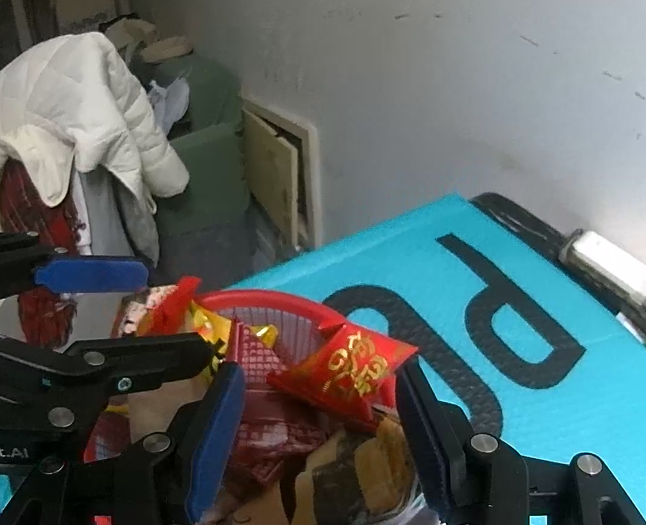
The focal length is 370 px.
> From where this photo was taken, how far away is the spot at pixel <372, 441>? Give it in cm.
13.8
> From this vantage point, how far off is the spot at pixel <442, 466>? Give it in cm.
7.0
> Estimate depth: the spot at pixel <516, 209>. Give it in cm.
40.1
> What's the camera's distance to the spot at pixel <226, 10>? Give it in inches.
34.7
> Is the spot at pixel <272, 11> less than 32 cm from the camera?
no
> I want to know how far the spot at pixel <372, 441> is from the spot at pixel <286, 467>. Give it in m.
0.039
